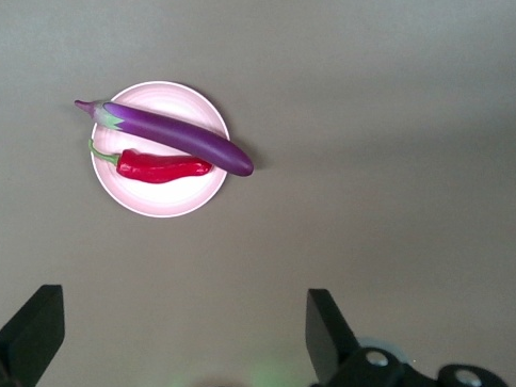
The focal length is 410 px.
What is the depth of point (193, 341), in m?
0.689
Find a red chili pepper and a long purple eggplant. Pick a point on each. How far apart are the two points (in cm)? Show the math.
Red chili pepper: pixel (135, 165), depth: about 57.8 cm
Long purple eggplant: pixel (199, 142), depth: about 54.5 cm
Gap across the image: about 9.6 cm
Depth gap = 57.8 - 54.5 = 3.3 cm
Total distance = sqrt(gap across the image^2 + depth gap^2) = sqrt(9.6^2 + 3.3^2) = 10.2 cm
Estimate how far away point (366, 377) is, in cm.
9.8
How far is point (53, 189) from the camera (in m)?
0.627
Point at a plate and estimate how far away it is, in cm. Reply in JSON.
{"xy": [178, 197], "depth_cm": 61.5}
